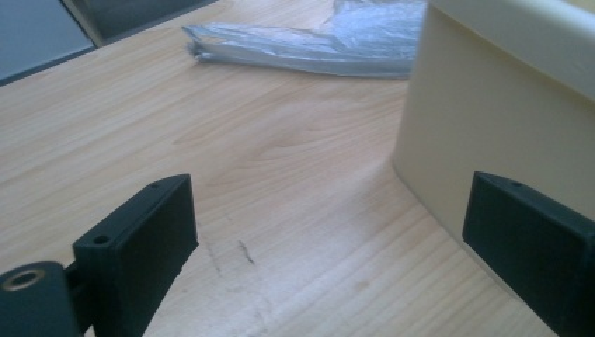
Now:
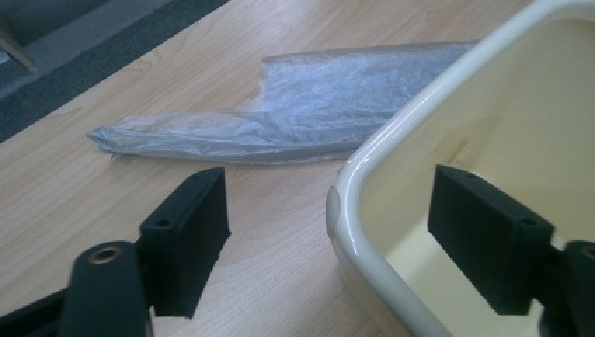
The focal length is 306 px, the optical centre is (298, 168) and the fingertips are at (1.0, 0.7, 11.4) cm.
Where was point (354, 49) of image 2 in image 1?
out of view
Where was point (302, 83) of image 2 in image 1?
[370, 17]
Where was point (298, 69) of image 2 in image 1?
[367, 6]
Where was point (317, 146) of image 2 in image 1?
[380, 61]
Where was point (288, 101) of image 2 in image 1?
[356, 29]
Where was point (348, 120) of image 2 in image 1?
[410, 46]
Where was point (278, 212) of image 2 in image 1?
[337, 113]
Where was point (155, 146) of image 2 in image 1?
[235, 43]
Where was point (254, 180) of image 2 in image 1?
[317, 87]
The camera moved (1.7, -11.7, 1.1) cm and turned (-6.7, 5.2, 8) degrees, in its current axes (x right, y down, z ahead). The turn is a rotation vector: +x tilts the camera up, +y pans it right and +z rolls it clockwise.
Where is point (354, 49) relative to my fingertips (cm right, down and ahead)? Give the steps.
In image 1: out of view, so can't triangulate
Depth ≈ 29.6 cm
Right of the camera = (x − centre x) × depth ÷ focal length = (354 − 298) × 29.6 ÷ 306 = 5.4 cm
Down from the camera = (y − centre y) × depth ÷ focal length = (49 − 168) × 29.6 ÷ 306 = -11.5 cm
From the fingertips = (right, down, depth) − fingertips = (5.4, -11.5, 29.6) − (1.0, 0.7, 11.4) = (4.4, -12.2, 18.2) cm
Between the fingers? no
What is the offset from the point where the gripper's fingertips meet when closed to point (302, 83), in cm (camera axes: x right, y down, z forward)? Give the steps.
In image 1: (370, 17)
Lens distortion: small
With the camera's turn undone = (370, 17) rotated by (6.7, -5.2, -8) degrees = (320, -35)
Disparity in y = -35 − 83 = -118 px
Pixels from centre = -35 − 168 = -203 px
Depth = (focal length × move down − pixels from centre × move ahead) ÷ disparity = (306 × (-11.7) − (-203) × 1.1) ÷ (-118) = (-3580.2 − (-223.3)) ÷ (-118) = -3356.9 ÷ (-118) = 28.4 cm
Right of the camera = (x − centre x) × depth ÷ focal length = (302 − 298) × 28.4 ÷ 306 = 0.4 cm
Down from the camera = (y − centre y) × depth ÷ focal length = (83 − 168) × 28.4 ÷ 306 = -7.9 cm
From the fingertips = (right, down, depth) − fingertips = (0.4, -7.9, 28.4) − (1.0, 0.7, 11.4) = (-0.6, -8.6, 17.0) cm
Between the fingers? no
